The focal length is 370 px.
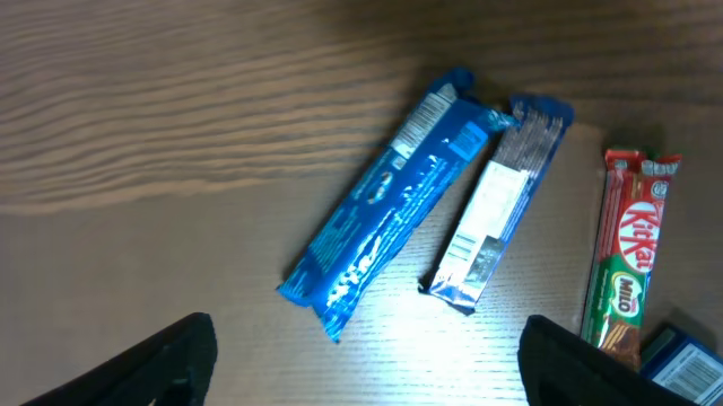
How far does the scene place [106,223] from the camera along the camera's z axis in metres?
0.282

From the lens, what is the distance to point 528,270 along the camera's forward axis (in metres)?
0.241

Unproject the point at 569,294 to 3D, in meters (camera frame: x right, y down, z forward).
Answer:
(0.135, 0.060, 0.240)

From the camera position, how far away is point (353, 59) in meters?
0.236

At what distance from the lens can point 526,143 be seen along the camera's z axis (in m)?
0.214

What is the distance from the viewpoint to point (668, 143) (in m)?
0.218

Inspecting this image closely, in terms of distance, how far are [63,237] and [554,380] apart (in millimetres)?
352

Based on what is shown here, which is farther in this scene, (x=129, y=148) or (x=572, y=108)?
(x=129, y=148)

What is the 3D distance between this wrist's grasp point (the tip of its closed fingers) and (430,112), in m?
0.137

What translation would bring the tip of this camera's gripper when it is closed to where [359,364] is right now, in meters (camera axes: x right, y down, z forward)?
(-0.002, 0.085, 0.174)

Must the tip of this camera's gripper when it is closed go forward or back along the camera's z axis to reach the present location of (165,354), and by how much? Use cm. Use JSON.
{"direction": "back", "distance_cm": 2.1}

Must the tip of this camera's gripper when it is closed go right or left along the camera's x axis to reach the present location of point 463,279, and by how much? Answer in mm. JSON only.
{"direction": "right", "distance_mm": 64}

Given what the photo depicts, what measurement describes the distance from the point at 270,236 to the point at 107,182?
13.4 centimetres

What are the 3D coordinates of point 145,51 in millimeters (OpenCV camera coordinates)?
(-154, -107, 256)

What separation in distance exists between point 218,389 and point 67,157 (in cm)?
21.6

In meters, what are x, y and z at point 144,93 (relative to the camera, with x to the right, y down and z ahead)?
(-0.158, -0.079, 0.261)

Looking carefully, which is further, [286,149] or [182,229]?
[182,229]

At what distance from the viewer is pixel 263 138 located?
253mm

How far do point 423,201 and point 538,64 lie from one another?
4.39 inches

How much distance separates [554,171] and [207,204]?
0.779ft

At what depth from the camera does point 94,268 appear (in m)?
0.290

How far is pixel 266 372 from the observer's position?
0.925 feet

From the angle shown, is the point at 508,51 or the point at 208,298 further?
the point at 208,298

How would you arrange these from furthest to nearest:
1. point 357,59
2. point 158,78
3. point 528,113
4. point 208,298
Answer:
1. point 208,298
2. point 158,78
3. point 357,59
4. point 528,113

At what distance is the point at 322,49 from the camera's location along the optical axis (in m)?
0.238

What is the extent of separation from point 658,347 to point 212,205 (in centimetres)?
30.8

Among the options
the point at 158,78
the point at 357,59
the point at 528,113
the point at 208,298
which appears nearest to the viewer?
the point at 528,113
